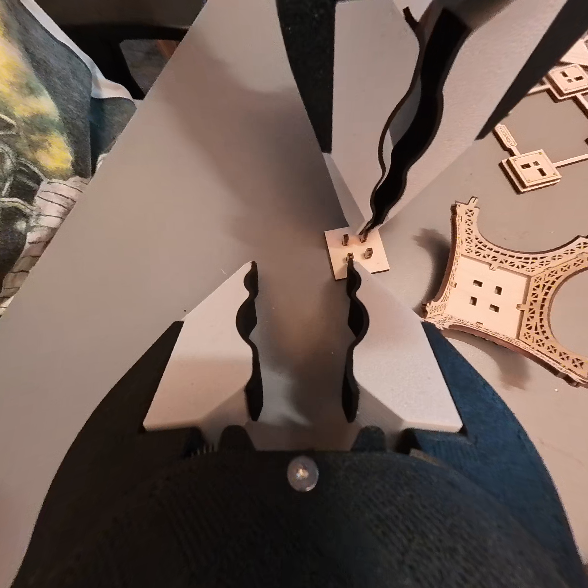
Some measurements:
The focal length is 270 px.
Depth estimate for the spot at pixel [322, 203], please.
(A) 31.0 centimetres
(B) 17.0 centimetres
B

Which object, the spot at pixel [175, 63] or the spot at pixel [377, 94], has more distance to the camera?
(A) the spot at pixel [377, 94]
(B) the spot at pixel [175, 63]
B

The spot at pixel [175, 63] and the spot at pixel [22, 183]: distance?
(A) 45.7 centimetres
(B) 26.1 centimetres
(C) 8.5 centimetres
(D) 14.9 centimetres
D

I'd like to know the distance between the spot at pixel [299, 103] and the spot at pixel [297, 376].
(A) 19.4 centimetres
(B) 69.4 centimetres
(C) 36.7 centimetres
A

